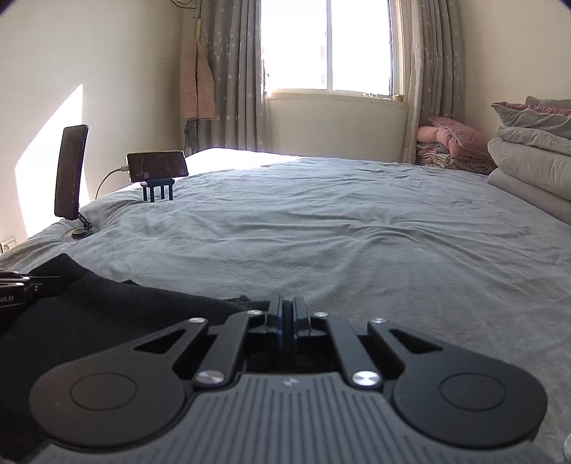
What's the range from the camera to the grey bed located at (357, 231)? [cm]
around 41 centimetres
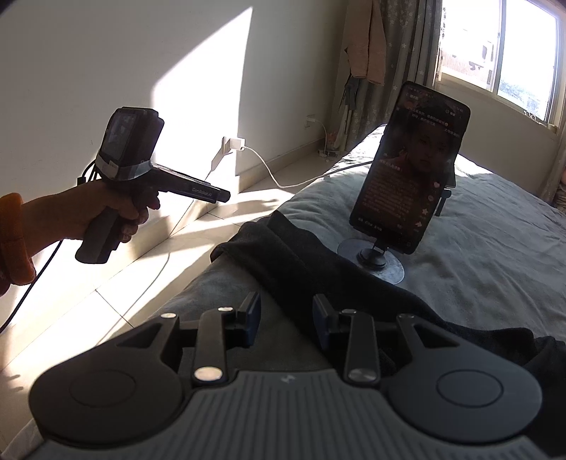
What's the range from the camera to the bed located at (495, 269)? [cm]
around 30 centimetres
